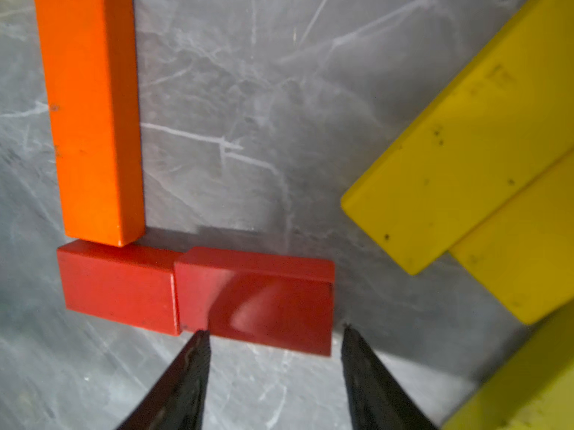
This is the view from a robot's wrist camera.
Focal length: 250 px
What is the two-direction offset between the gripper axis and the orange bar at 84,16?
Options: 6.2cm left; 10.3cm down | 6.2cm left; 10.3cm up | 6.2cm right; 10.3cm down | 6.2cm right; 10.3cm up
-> 6.2cm left; 10.3cm up
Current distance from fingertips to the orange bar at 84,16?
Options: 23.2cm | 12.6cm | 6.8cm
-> 12.6cm
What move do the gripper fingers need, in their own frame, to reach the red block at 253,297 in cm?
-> 0.5cm left; 1.8cm up; 0.5cm forward
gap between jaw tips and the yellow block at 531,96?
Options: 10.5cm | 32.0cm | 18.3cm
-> 10.5cm
